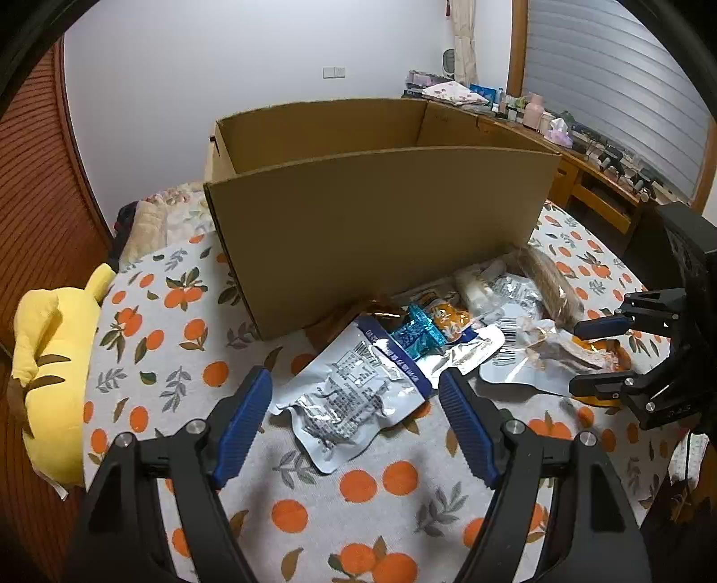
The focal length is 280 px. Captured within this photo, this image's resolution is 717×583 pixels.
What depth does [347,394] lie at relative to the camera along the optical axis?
0.146 meters

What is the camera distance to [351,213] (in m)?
0.144

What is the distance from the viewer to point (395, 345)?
16.8cm

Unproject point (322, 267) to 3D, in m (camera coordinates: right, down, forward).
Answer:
(-0.020, -0.018, 0.165)

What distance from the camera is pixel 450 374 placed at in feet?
0.347

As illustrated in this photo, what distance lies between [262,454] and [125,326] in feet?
0.611

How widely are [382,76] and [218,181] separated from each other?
89.82 inches

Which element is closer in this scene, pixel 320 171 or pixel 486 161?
pixel 320 171

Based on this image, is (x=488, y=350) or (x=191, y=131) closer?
(x=488, y=350)

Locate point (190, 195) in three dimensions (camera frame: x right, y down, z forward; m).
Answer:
(-0.695, -0.429, 0.946)

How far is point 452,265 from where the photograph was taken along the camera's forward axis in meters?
0.232

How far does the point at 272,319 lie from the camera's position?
178 millimetres

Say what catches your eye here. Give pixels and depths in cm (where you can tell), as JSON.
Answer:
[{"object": "open cardboard box", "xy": [377, 211], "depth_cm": 15.0}, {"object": "wooden desk", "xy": [596, 180]}, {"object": "shiny teal candy", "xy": [417, 332], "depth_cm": 17.4}, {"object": "orange-print cloth", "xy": [179, 359], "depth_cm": 17.6}, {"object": "silver-and-blue packet", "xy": [350, 399], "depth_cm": 14.5}, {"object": "yellow plush toy", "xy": [49, 359]}]

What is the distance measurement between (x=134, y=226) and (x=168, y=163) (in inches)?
47.88

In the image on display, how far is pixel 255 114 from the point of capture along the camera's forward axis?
257mm

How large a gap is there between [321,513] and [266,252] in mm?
145

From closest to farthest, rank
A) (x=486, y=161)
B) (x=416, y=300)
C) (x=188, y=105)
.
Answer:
(x=486, y=161) → (x=416, y=300) → (x=188, y=105)

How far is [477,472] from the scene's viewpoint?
0.067m
